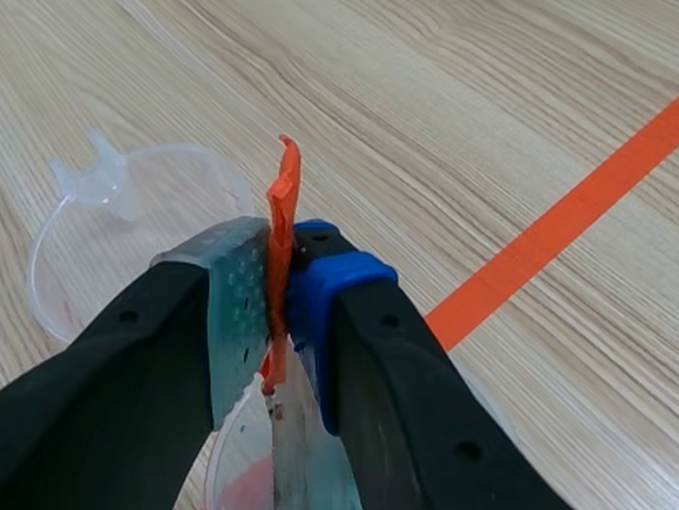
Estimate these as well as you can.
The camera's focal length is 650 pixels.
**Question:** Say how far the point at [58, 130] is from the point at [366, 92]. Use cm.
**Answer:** 20.8 cm

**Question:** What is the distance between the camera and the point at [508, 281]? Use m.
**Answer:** 0.311 m

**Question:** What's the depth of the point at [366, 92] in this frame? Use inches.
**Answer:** 15.5 in

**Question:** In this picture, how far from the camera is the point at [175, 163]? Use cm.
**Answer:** 28.6 cm

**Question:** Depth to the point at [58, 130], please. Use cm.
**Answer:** 43.1 cm

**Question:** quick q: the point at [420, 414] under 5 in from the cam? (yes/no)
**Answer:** yes

